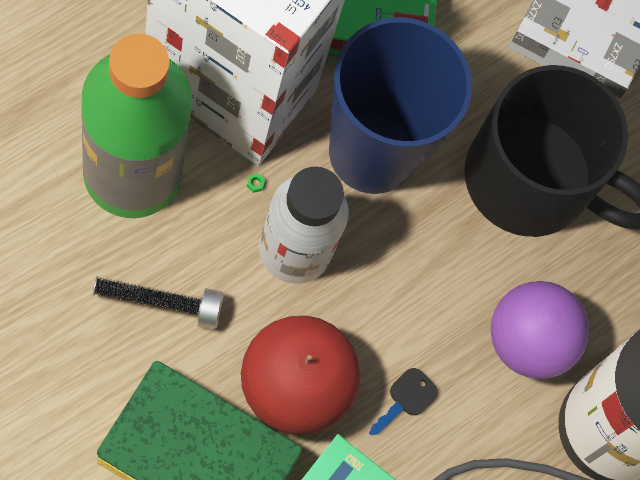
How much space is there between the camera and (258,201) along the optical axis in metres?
1.025

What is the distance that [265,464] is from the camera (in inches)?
37.36

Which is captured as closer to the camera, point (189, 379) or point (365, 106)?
point (189, 379)

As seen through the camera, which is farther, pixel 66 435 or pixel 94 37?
pixel 94 37

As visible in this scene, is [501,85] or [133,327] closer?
[133,327]

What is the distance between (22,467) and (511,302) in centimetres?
29.2

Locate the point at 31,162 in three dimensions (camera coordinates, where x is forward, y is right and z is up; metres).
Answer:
(1.015, -0.171, 0.046)

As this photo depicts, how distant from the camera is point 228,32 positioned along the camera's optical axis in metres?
0.898

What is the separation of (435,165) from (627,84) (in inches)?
5.05

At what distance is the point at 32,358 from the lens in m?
0.979

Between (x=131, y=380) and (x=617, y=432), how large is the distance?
0.908ft

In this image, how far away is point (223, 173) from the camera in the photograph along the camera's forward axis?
1028mm

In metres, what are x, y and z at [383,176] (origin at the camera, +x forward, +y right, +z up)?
(0.994, 0.037, 0.037)

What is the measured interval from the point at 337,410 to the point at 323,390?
0.057 ft

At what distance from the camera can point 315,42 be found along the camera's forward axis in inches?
36.59

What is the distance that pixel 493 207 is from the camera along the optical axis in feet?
3.350

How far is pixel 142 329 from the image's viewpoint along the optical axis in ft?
3.256

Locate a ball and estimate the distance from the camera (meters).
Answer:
(539,329), 0.965 meters
